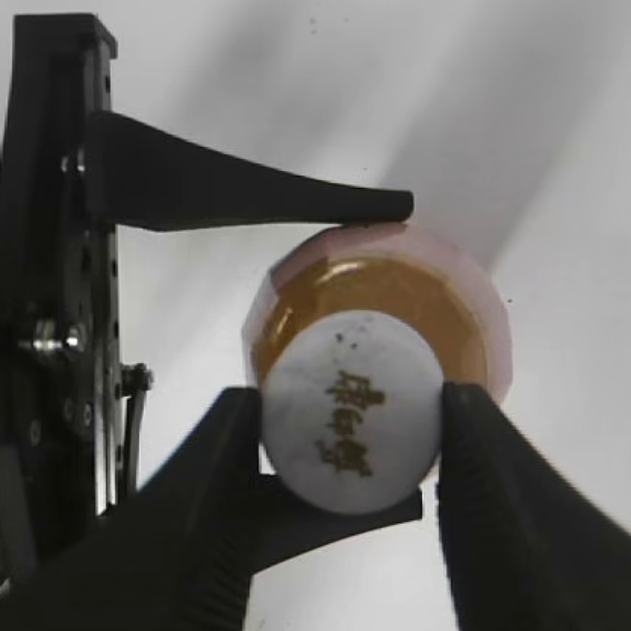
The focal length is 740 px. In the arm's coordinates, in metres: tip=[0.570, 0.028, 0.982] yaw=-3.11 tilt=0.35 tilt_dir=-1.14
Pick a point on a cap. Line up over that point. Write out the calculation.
Cap: at (353, 412)
Spot straight below the gripper: (354, 441)
Gap right in the image ≈ 0.001 m
Gap up in the image ≈ 0.006 m
Image right, in the arm's axes = (cos(yaw), sin(yaw)) = (cos(-3.11), sin(-3.11)) = (-1.000, -0.032)
Image up, in the arm's axes = (-sin(yaw), cos(yaw)) = (0.032, -1.000)
Move = gap right × image right + gap up × image up = 0.001 × (-1.000, -0.032) + 0.006 × (0.032, -1.000) = (-0.001, -0.006) m
Goal = tip + move = (0.570, 0.028) + (-0.001, -0.006) = (0.569, 0.022) m
Length of the move = √((-0.001)² + (-0.006)²) = 0.006 m
Lined up already (within 0.02 m)? 0.006 < 0.02, so yes
